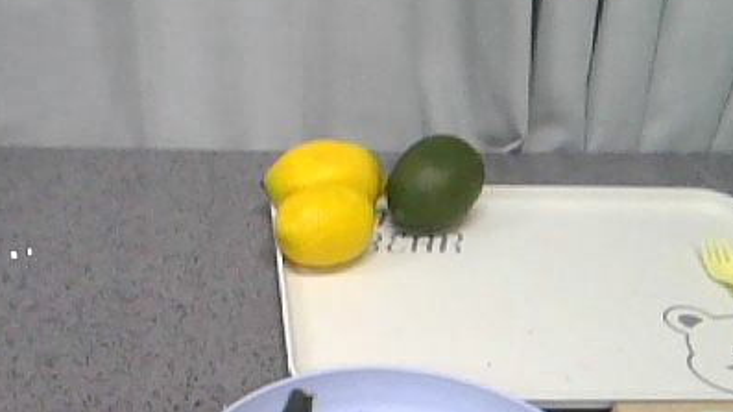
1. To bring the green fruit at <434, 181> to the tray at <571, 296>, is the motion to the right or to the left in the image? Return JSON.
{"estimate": "right"}
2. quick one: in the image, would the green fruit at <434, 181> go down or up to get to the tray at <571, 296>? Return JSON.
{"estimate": "down"}
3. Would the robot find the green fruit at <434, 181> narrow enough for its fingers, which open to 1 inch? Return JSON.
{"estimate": false}
